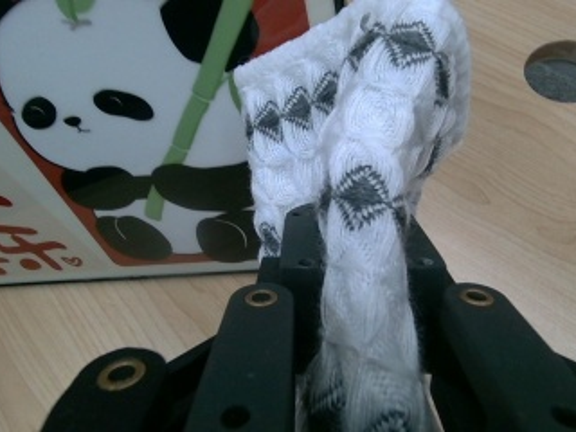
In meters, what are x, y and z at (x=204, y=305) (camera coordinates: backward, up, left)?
(-0.244, -0.055, 0.051)

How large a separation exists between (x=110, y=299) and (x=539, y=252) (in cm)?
26.2

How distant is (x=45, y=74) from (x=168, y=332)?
0.515 feet

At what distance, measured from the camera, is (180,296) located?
0.251 m

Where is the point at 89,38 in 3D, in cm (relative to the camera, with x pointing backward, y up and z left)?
(-13.4, 5.9, 6.6)

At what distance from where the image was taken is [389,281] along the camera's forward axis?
0.224 feet

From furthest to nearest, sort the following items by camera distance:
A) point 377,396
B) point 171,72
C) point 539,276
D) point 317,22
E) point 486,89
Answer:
point 486,89 → point 539,276 → point 171,72 → point 317,22 → point 377,396

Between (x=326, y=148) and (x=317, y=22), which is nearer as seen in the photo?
(x=326, y=148)

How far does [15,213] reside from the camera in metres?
0.222

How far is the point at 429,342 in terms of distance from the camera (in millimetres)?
76

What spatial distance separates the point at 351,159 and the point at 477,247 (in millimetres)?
173

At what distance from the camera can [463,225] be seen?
0.717 feet

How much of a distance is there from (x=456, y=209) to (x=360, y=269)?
177mm

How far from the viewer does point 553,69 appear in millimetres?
239

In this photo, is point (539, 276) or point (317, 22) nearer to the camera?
point (317, 22)

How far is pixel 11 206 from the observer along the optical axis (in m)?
0.216

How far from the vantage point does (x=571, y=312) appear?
0.616 feet

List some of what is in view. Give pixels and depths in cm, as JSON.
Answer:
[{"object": "cloth", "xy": [362, 153], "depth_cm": 6.9}]
